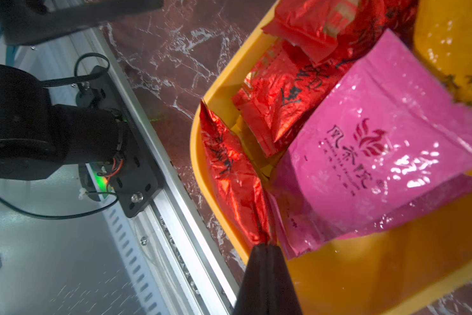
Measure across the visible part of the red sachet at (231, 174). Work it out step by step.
True size ≈ 2.4 cm
Edges: (212, 183), (252, 166)
Size in the image = √((252 - 212)² + (183 - 166)²) = 43 px
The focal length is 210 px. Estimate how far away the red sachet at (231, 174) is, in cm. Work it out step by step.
Depth = focal length · true size / size in the image = 210 · 2.4 / 43 = 11.7 cm
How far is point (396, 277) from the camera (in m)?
0.119
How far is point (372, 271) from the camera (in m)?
0.137
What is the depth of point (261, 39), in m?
0.142
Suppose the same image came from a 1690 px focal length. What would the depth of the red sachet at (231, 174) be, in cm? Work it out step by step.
Depth = focal length · true size / size in the image = 1690 · 2.4 / 43 = 94.3 cm
